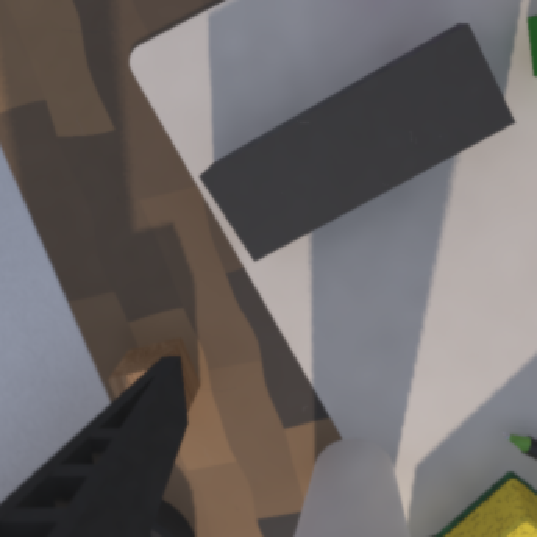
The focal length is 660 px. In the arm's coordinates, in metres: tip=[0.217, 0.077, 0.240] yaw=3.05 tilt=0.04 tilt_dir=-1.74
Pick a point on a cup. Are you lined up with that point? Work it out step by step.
Cup: at (358, 520)
Spot straight below the gripper: (366, 187)
Error right in the picture ≈ -0.003 m
Error up in the picture ≈ -0.151 m
Picture right, in the arm's axes = (cos(yaw), sin(yaw)) = (cos(3.05), sin(3.05)) = (-0.996, 0.091)
Picture up, in the arm's axes = (-sin(yaw), cos(yaw)) = (-0.091, -0.996)
Move = error right × picture right + error up × picture up = -0.003 × (-0.996, 0.091) + (-0.151) × (-0.091, -0.996) = (0.017, 0.150) m
Goal = tip + move = (0.217, 0.077) + (0.017, 0.150) = (0.234, 0.227) m
Distance to move = √(0.017² + 0.150²) = 0.151 m
Lined up (within 0.02 m)? 0.151 ≥ 0.02, so no
